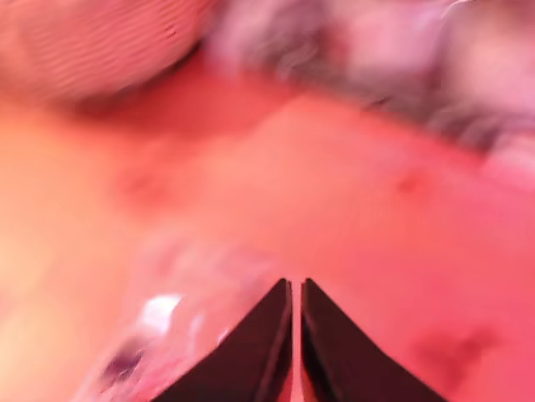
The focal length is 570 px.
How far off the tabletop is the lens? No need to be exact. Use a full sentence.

The lens's height over the tabletop is 36 centimeters.

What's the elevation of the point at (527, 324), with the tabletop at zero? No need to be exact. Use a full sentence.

The point at (527, 324) is 0 centimeters above the tabletop.

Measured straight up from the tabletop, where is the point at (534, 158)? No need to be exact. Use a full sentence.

Measured up from the tabletop, the point at (534, 158) is at 4 centimeters.

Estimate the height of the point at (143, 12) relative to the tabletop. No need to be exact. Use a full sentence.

Measured up from the tabletop, the point at (143, 12) is at 9 centimeters.

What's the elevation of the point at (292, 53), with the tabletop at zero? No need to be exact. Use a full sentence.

Relative to the tabletop, the height of the point at (292, 53) is 5 centimeters.

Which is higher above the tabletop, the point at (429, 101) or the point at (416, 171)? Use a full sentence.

Of the point at (429, 101) and the point at (416, 171), the point at (429, 101) is higher.

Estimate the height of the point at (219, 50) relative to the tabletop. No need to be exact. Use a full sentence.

Measured up from the tabletop, the point at (219, 50) is at 4 centimeters.

